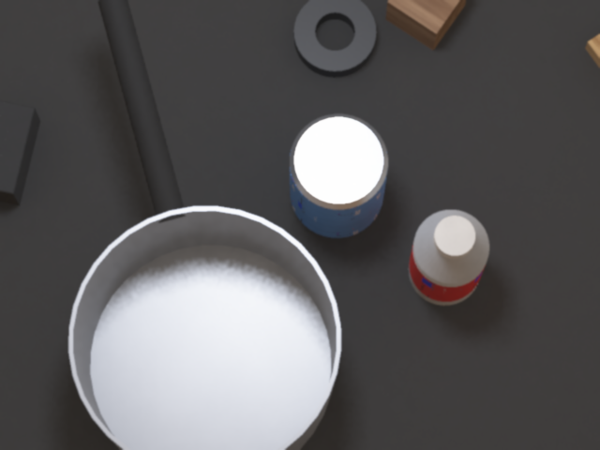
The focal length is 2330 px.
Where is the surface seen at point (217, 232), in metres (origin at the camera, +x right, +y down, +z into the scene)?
(-0.063, 0.005, 1.793)

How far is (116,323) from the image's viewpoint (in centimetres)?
182.3

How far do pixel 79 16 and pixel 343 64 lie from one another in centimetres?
21.9

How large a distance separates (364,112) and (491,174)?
11.4cm

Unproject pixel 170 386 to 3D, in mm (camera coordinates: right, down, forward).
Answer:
(-101, 126, 1812)

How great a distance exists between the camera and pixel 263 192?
1.85 m

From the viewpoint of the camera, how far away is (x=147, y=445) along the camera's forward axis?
1.80m

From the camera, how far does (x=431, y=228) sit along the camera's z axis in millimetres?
1734

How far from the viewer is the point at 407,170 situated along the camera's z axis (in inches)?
72.95

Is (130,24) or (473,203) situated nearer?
(130,24)

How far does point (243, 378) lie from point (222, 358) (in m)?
0.02

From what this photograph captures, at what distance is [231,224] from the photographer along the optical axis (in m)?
1.76

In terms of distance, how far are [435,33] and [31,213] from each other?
1.147 ft

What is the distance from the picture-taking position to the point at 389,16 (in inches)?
73.43

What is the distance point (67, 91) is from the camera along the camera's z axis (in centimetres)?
186.7

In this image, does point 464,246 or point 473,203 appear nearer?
point 464,246
